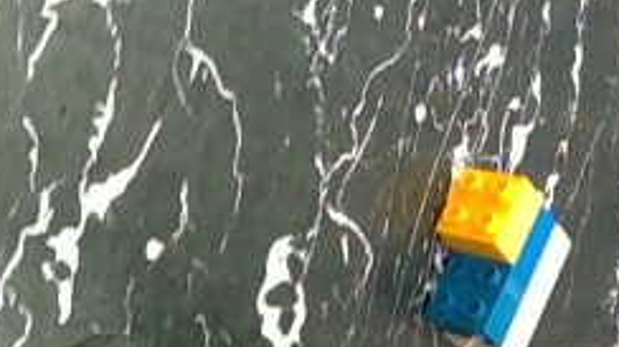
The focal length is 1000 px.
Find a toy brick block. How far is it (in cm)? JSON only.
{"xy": [488, 219], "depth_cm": 40.9}
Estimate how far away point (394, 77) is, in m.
0.383
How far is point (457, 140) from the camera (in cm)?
42.6
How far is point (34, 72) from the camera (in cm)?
26.0
